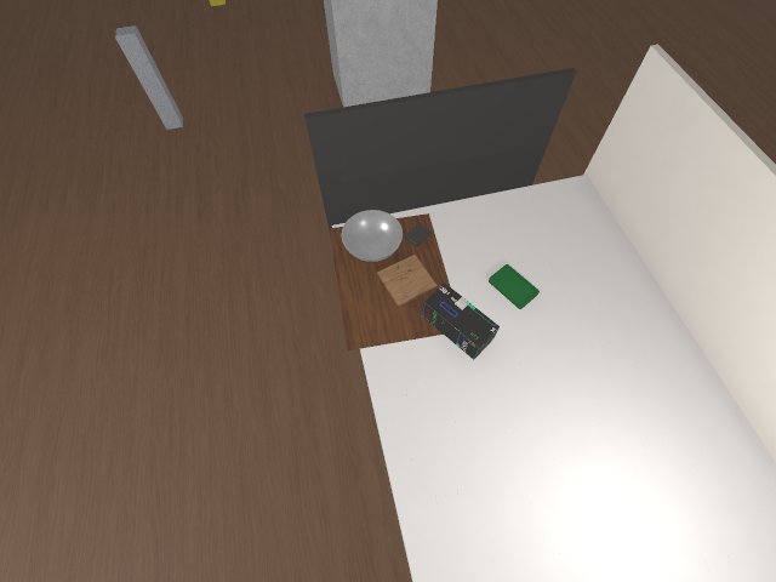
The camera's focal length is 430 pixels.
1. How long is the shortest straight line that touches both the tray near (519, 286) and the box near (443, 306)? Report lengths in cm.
12 cm
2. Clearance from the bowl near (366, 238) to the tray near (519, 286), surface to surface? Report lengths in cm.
26 cm
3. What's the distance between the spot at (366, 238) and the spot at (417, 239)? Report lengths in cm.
15 cm
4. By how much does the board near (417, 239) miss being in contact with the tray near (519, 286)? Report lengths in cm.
22 cm
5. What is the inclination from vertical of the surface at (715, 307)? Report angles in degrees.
0 degrees
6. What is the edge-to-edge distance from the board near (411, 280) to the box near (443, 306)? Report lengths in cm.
3 cm
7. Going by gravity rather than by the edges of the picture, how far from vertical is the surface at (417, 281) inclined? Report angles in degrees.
90 degrees
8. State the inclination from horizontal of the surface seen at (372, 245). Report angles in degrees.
0 degrees
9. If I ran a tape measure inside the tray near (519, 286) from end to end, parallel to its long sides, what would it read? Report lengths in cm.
11 cm
